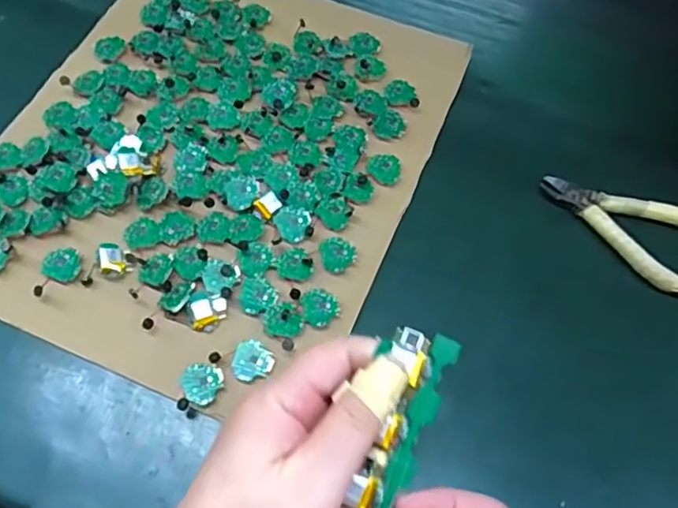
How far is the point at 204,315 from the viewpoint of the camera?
382mm

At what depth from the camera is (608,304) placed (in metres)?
0.40

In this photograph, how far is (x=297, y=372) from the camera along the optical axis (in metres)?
0.26

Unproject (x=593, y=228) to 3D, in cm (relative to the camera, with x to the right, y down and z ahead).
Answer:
(17.6, -1.8, 42.3)

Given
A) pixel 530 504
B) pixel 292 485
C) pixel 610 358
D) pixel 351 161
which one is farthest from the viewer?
pixel 351 161

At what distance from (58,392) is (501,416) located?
10.59 inches

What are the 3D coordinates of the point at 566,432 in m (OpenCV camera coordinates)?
(0.136, 0.107, 0.367)

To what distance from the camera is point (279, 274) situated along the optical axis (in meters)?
0.40

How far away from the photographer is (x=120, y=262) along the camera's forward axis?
396 millimetres

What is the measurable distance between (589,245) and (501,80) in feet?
0.52

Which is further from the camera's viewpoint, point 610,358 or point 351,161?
point 351,161

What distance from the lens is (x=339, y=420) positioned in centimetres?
24.5

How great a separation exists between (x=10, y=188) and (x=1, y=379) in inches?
5.20

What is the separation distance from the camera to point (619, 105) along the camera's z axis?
0.48 m

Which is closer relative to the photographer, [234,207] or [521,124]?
[234,207]

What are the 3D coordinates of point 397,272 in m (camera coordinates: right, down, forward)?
(0.039, 0.012, 0.410)

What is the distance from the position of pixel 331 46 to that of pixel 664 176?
0.27m

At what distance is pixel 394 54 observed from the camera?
492 mm

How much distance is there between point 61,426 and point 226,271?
0.13 metres

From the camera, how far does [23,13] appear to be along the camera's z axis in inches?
20.03

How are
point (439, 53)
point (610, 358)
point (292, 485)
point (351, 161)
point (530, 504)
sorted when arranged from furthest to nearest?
point (439, 53)
point (351, 161)
point (610, 358)
point (530, 504)
point (292, 485)
